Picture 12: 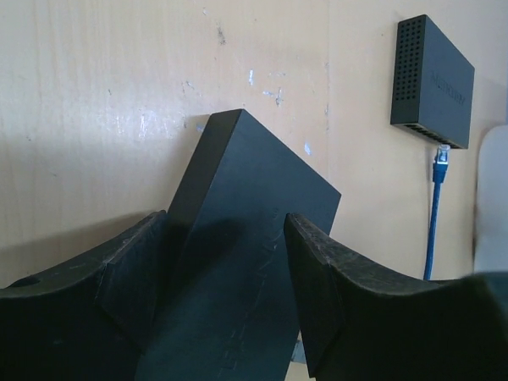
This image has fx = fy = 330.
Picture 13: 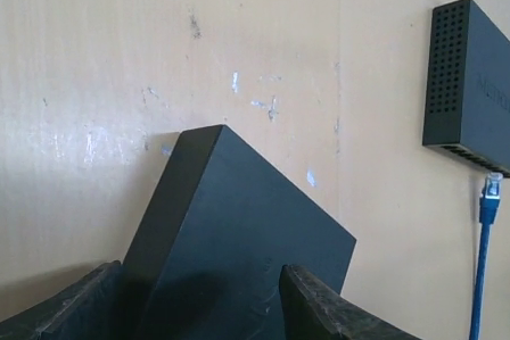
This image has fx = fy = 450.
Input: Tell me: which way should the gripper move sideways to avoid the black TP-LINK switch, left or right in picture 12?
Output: left
